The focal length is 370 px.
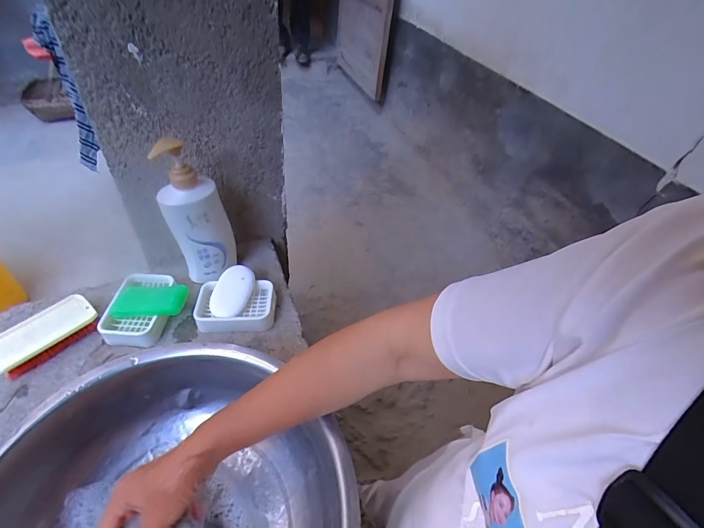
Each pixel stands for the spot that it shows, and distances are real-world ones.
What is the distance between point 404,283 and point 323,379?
3.857 feet

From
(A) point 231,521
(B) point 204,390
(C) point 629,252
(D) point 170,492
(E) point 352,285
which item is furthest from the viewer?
(E) point 352,285

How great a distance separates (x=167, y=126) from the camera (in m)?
0.520

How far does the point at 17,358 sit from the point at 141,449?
0.767 ft

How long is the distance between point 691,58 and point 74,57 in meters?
1.358

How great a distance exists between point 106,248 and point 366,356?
195.3 centimetres

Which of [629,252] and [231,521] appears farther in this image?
[231,521]

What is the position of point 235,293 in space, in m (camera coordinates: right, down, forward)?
(-0.192, 0.049, 0.601)

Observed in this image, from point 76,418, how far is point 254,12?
533 mm

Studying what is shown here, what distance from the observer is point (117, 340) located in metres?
0.541

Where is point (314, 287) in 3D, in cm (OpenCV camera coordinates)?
(-14.7, 9.2, 143.3)

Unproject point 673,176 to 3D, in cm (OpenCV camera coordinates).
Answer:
(97.2, -26.6, 110.5)

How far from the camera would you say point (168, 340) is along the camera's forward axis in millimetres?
554

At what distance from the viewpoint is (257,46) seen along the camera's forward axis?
498 mm

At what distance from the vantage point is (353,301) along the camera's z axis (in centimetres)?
144.1

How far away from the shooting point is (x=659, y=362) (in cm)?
16.4

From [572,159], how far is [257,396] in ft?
4.610

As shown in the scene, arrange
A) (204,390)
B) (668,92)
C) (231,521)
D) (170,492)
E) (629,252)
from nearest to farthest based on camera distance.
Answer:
1. (629,252)
2. (170,492)
3. (231,521)
4. (204,390)
5. (668,92)

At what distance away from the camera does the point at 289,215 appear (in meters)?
1.634

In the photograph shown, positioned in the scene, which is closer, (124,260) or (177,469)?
(177,469)

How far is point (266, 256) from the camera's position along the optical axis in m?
0.685

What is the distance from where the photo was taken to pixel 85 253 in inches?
70.98

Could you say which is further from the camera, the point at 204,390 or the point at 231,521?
the point at 204,390
